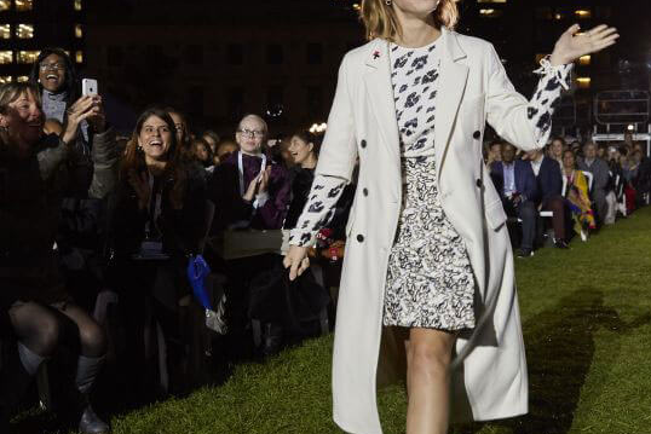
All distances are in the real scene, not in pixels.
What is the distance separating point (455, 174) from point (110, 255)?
3002 millimetres

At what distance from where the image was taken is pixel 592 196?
1909 cm

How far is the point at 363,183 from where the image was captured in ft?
12.2

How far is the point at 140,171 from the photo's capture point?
238 inches

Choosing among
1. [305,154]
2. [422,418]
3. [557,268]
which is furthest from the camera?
[557,268]

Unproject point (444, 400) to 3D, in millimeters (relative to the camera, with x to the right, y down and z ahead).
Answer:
(445, 687, 3533)

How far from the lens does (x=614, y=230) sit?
752 inches

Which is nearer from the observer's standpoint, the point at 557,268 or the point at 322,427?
the point at 322,427

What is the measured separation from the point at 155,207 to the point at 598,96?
3030cm

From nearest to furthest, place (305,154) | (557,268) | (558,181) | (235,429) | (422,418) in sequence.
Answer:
(422,418), (235,429), (305,154), (557,268), (558,181)

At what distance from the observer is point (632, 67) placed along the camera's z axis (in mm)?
36979

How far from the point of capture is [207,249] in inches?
269

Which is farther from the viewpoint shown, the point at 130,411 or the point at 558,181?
the point at 558,181

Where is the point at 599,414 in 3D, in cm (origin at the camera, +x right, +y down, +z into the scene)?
(159, 115, 552)

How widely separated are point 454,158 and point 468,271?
1.43 ft

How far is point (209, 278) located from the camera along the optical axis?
6216 millimetres

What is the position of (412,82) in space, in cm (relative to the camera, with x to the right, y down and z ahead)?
(34, -53, 370)

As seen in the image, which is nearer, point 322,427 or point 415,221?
point 415,221

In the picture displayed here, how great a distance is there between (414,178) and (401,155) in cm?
10

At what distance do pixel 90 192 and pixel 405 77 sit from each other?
2.90 metres

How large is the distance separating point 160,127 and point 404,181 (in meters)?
2.75

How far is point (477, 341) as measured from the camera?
3.89m

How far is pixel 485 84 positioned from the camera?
145 inches
